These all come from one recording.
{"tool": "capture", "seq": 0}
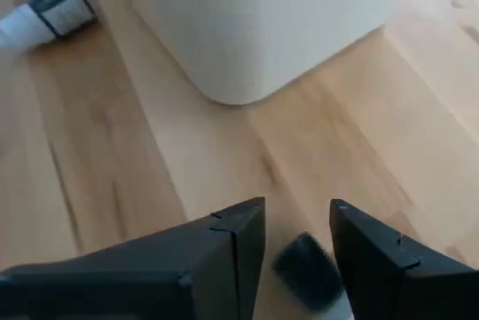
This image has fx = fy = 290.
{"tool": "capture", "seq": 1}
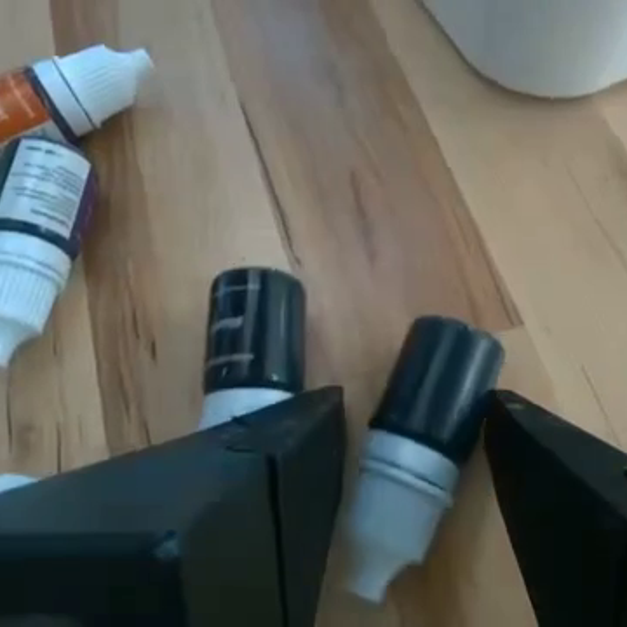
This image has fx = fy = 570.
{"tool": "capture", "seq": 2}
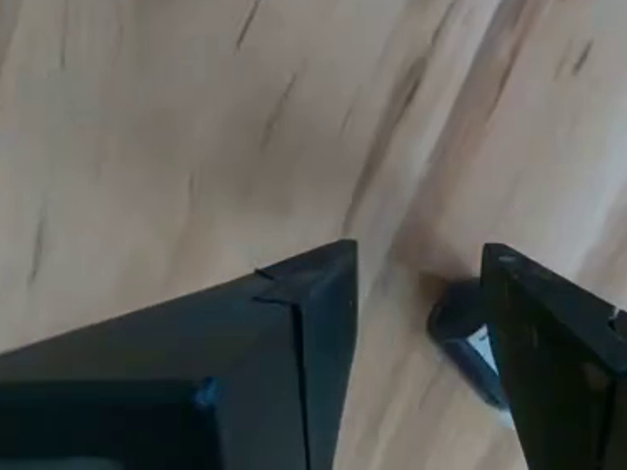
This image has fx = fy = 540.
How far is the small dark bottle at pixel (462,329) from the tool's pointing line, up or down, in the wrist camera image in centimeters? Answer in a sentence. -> The up/down move of the end effector in its own frame that lines it up with the small dark bottle at pixel (462,329) is 2.1 cm down.
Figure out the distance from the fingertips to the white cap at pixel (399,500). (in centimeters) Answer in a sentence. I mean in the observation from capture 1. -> From the fingertips, the distance to the white cap at pixel (399,500) comes to 2.1 cm.
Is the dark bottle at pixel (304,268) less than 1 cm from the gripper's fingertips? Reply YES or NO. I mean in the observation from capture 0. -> NO
